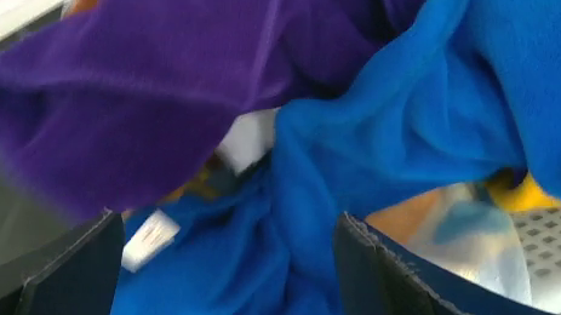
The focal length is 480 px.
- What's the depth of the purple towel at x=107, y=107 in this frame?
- It's roughly 209 mm from the lens.
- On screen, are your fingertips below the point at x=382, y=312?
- No.
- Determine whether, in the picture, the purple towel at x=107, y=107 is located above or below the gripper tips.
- The purple towel at x=107, y=107 appears above the gripper tips in the picture.
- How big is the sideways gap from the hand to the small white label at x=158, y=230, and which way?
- For the small white label at x=158, y=230: 33 mm to the left.
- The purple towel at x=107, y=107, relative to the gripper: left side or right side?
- From what I can see, left.
